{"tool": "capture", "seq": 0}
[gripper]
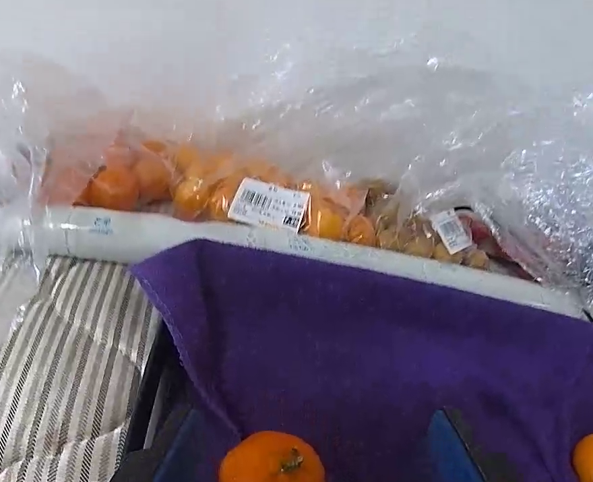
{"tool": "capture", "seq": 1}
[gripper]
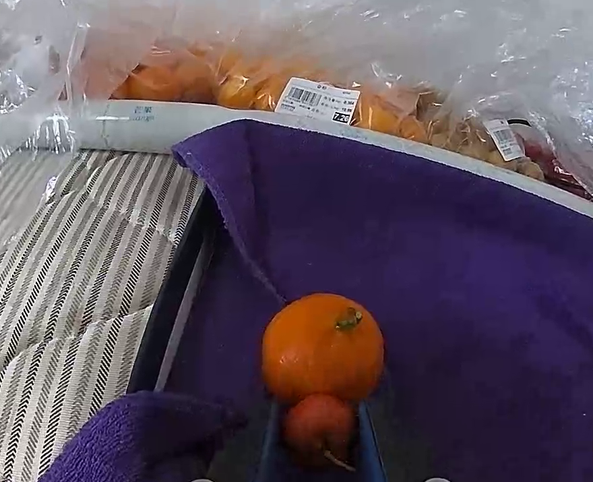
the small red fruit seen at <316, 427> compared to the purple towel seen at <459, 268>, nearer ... The small red fruit
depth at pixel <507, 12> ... 30 cm
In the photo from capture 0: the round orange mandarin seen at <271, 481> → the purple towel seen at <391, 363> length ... 13 cm
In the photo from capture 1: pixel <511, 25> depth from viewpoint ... 30 cm
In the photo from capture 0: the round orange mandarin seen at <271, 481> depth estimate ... 13 cm
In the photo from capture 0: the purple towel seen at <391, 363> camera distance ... 24 cm
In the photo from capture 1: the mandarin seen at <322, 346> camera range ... 13 cm
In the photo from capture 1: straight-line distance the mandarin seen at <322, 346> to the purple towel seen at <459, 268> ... 12 cm
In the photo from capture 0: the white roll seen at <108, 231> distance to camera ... 25 cm
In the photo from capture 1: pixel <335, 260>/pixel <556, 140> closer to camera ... Pixel <335, 260>
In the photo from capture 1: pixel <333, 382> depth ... 12 cm
